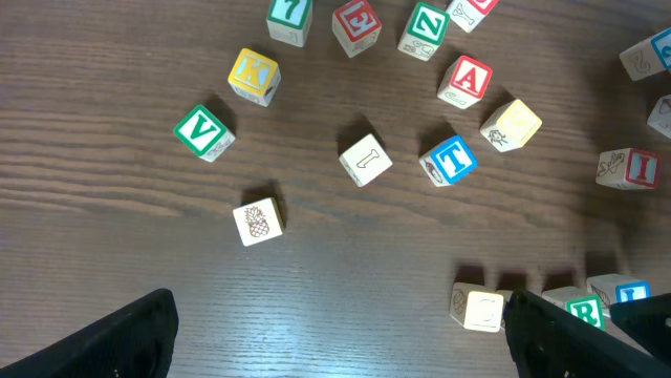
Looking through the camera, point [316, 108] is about 0.297 m away.
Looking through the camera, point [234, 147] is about 0.290 m away.
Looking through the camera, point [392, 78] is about 0.304 m away.
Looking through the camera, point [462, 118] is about 0.307 m away.
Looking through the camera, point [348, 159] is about 0.267 m away.
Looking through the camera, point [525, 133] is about 0.280 m away.
